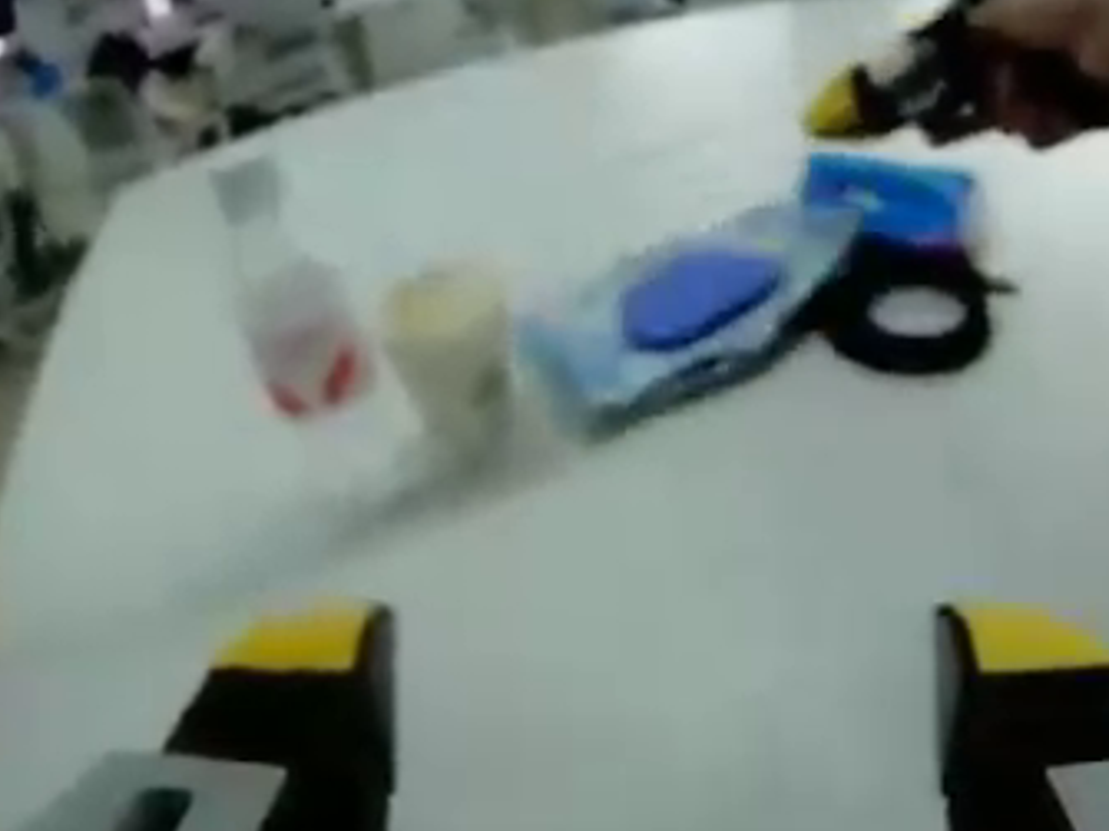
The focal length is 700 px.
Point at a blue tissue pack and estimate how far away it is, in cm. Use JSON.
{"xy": [607, 385], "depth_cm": 36.2}
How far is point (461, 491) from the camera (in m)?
0.32
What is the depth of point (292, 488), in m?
0.33
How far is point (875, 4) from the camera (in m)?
1.36
